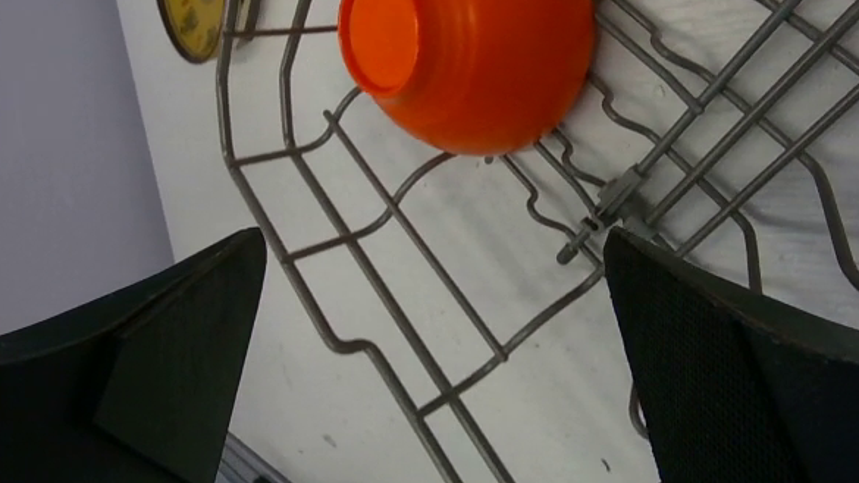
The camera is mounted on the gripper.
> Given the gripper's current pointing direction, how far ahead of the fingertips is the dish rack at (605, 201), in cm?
Roughly 4.9 cm ahead of the tips.
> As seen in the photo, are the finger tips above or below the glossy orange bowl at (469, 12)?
The finger tips appear below the glossy orange bowl at (469, 12) in the photo.
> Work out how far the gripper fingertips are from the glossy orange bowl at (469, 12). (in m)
Around 0.080 m, I'd say.
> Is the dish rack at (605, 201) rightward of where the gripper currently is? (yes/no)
yes
